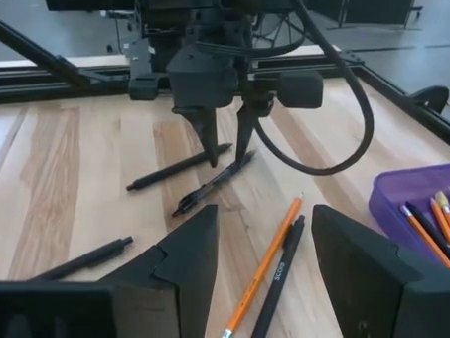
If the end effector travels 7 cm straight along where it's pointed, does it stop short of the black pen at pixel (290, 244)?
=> Yes.
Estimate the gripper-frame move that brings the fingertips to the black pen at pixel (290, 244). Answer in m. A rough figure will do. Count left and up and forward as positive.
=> (-0.04, -0.12, 0.16)
